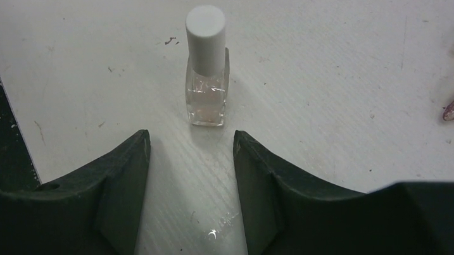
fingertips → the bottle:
0.047 metres
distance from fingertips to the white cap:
0.068 metres
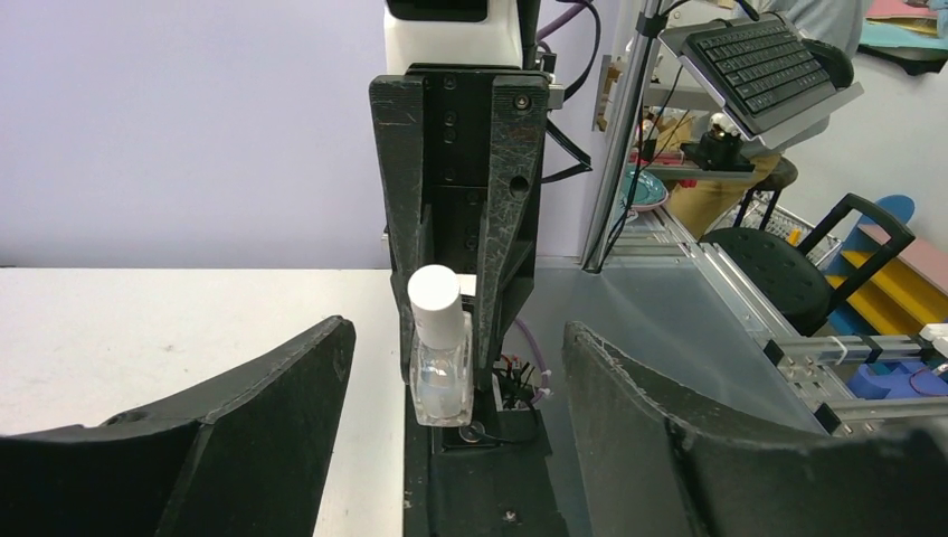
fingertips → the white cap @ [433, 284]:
0.015 metres
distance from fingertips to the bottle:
0.022 metres
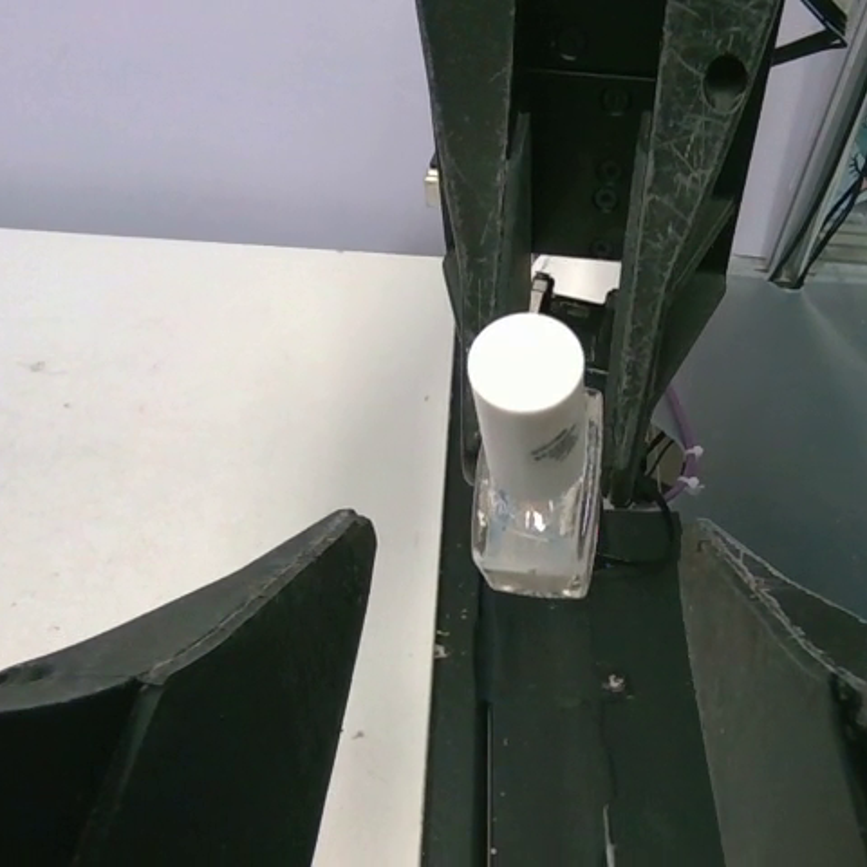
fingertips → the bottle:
0.055 metres
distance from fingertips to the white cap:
0.056 metres
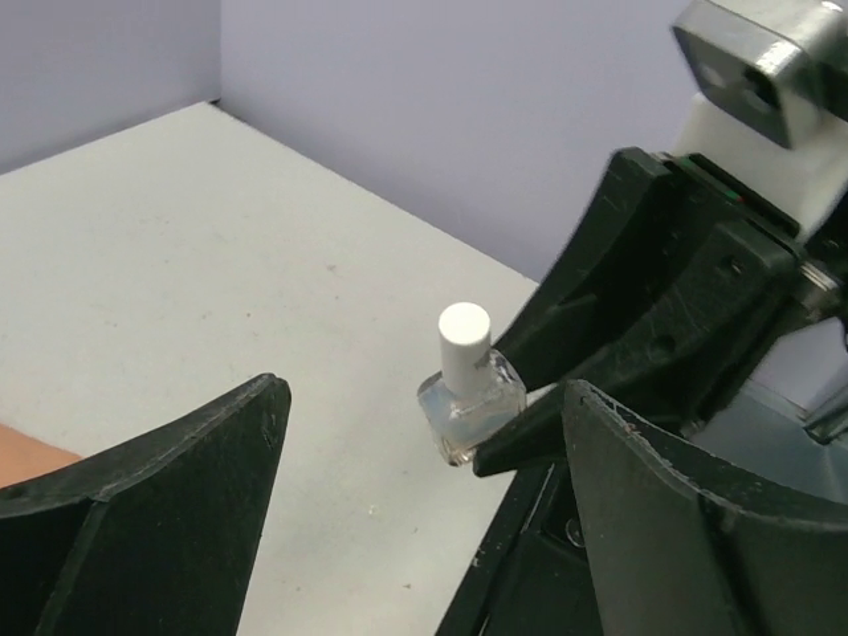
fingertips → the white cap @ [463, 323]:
0.029 metres
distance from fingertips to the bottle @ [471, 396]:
0.044 metres
